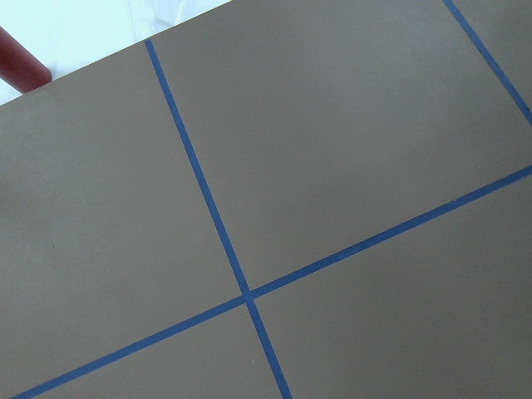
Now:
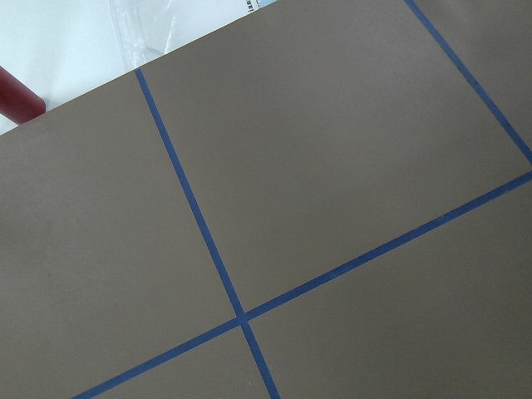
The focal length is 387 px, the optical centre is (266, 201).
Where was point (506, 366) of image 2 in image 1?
[513, 352]
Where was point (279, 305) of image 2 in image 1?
[286, 284]
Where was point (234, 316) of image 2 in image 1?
[240, 294]
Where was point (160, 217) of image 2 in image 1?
[166, 191]
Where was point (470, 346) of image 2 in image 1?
[477, 331]
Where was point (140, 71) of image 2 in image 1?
[149, 41]
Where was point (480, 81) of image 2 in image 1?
[501, 64]
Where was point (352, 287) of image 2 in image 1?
[360, 268]
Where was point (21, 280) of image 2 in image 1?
[24, 250]
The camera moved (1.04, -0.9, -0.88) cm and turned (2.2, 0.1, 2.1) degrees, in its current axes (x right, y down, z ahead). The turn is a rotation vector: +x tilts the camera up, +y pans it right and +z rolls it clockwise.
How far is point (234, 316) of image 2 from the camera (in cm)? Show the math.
In image 1: (240, 294)
Lens distortion: small
Corrected for the turn = (240, 294) rotated by (-2.2, -0.1, -2.1) degrees = (243, 311)
Disparity in x = 243 - 234 = 9 px, too small to triangulate
Depth: about 46.3 cm
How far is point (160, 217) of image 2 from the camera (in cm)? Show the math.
In image 1: (166, 191)
Lens distortion: small
Corrected for the turn = (166, 191) rotated by (-2.2, -0.1, -2.1) degrees = (165, 210)
Disparity in y = 210 - 217 = -7 px, too small to triangulate
Depth: about 51.3 cm
